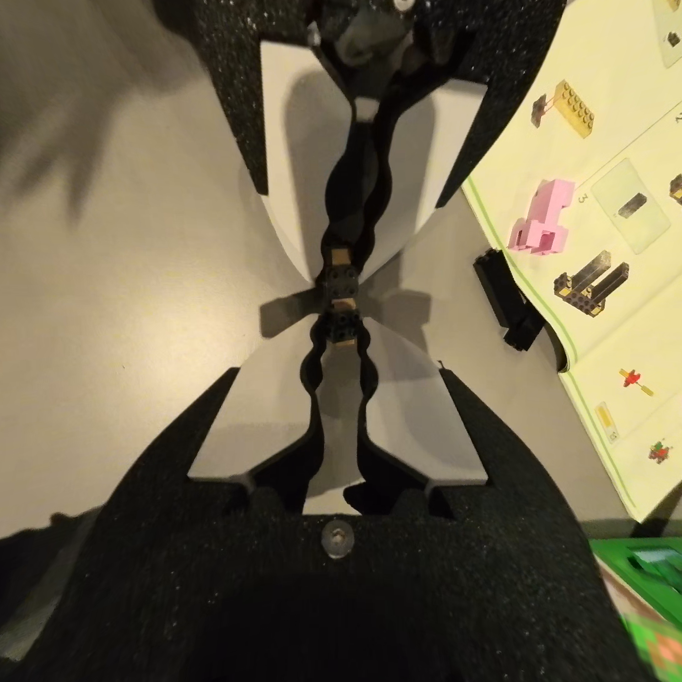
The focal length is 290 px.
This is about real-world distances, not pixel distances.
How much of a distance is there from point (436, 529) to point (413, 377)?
46mm

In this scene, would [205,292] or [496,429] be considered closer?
[496,429]

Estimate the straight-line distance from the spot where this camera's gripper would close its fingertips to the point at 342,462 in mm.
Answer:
102

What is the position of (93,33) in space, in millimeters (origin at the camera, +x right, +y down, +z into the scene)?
(-100, -124, 115)

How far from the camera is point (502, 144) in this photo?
0.163 metres

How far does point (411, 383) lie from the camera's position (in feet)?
0.291

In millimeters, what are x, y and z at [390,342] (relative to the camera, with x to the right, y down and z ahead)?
(18, 1, 107)

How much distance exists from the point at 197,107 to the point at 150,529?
0.162 meters

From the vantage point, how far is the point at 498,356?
0.198 m

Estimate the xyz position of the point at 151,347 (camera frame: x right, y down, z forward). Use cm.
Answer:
(-9.8, 0.3, 14.7)

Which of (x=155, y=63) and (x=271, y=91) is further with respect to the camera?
(x=155, y=63)

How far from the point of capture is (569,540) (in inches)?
2.10

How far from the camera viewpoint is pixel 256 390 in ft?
0.280

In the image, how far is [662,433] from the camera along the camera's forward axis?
0.832ft

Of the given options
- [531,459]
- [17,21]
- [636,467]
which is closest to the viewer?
[531,459]

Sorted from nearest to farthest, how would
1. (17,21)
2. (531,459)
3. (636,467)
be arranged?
(531,459) < (17,21) < (636,467)

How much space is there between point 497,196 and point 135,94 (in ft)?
0.617

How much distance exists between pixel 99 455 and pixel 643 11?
0.390 m

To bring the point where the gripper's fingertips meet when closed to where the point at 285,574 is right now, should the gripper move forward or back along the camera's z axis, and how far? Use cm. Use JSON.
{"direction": "back", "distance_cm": 9.8}

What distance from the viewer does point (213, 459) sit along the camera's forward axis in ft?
0.217

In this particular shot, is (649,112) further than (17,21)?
Yes

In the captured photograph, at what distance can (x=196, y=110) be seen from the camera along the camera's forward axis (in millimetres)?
129

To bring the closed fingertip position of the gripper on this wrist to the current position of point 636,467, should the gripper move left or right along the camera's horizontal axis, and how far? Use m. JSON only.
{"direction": "right", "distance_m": 0.265}

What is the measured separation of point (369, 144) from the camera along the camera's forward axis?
0.148 meters

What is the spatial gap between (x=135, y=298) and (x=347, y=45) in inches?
5.35

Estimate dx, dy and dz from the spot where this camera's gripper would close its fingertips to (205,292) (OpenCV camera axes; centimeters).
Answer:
(-7.0, -1.5, 0.4)

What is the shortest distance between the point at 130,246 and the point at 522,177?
8.53 inches
